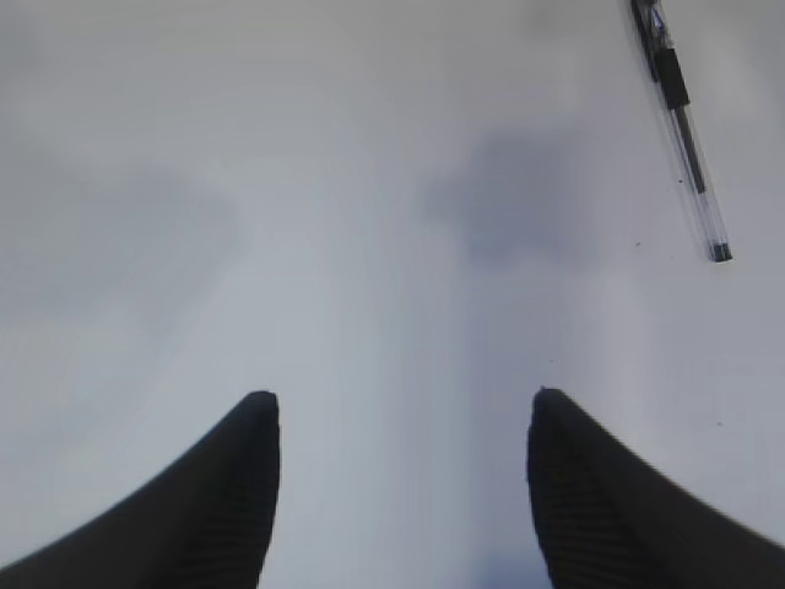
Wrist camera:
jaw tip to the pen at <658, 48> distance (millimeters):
277
